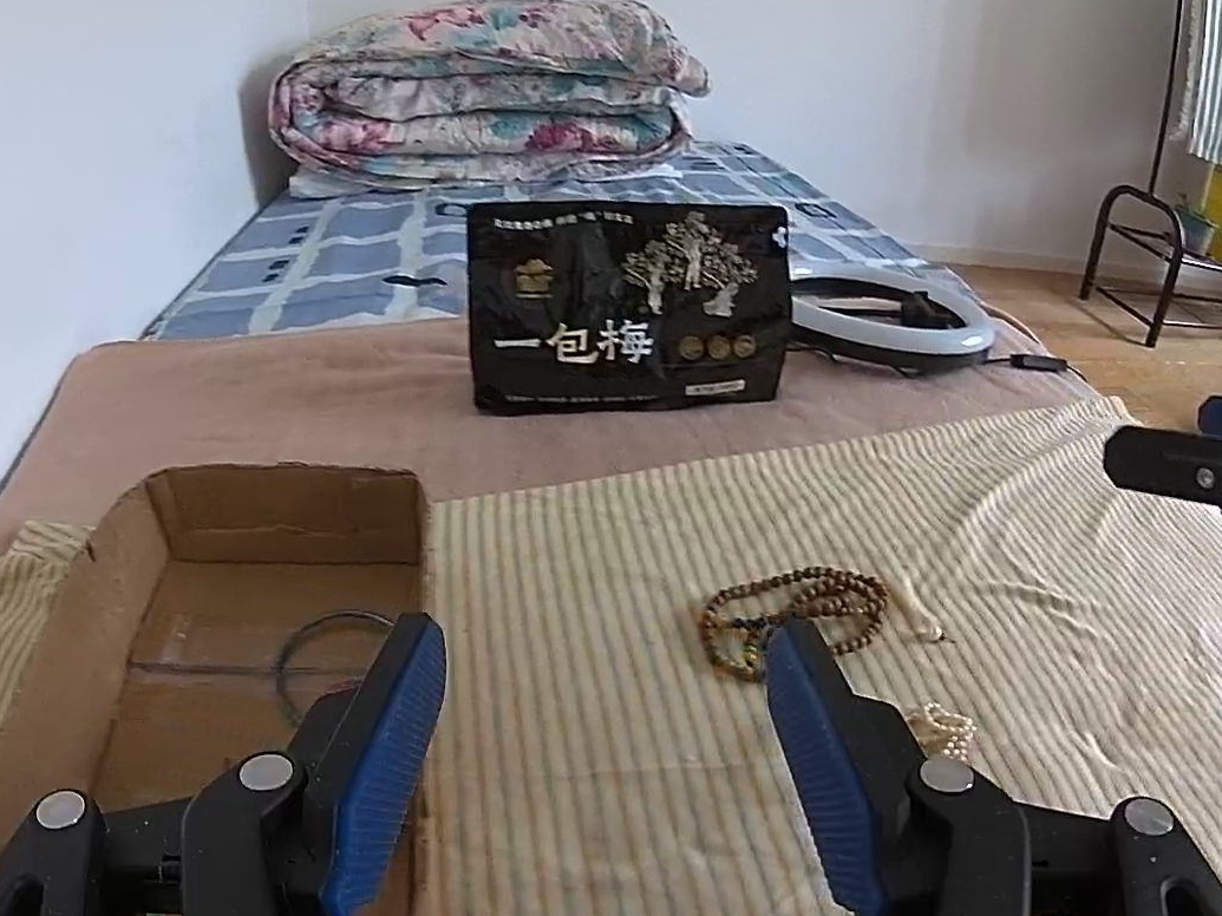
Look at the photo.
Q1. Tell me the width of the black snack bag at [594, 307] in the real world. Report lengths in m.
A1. My estimate is 0.148 meters.

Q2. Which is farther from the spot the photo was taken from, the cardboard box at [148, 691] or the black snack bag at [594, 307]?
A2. The black snack bag sits farther back.

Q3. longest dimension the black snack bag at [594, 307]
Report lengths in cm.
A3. Roughly 23.3 centimeters at its longest.

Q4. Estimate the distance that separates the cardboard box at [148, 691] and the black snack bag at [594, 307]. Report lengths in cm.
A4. It's about 37.4 centimeters.

